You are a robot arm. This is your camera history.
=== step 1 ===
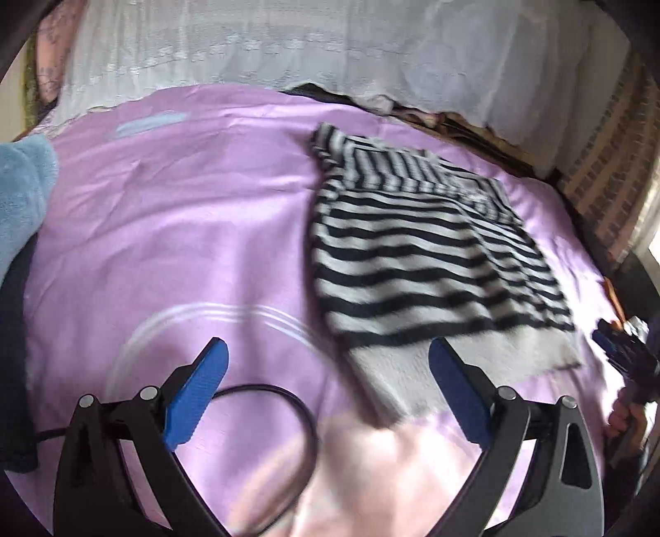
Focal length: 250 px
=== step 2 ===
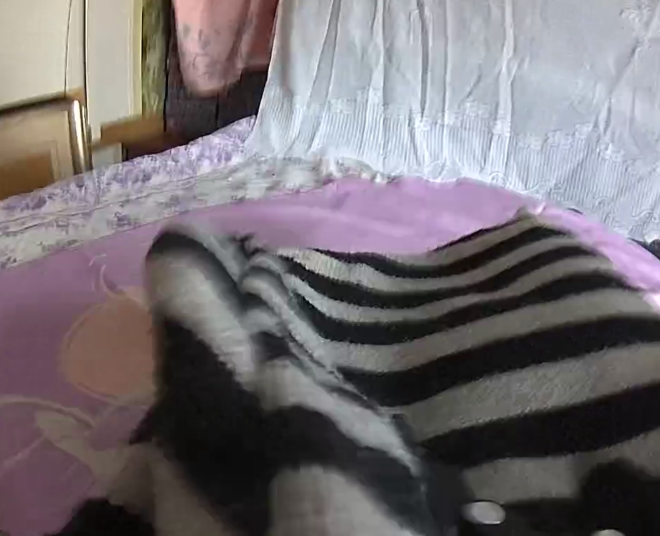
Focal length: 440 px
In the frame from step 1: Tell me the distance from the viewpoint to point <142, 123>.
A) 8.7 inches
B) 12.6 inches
B
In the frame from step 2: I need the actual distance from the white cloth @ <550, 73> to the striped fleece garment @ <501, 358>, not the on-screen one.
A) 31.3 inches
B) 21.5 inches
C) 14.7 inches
A
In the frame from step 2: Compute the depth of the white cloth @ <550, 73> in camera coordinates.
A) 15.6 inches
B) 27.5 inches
B
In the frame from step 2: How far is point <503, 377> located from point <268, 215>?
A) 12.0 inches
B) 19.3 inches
B
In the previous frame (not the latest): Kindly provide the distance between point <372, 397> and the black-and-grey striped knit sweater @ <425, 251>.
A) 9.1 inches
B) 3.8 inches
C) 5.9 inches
C
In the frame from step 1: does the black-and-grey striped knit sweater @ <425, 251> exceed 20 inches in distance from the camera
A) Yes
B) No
B
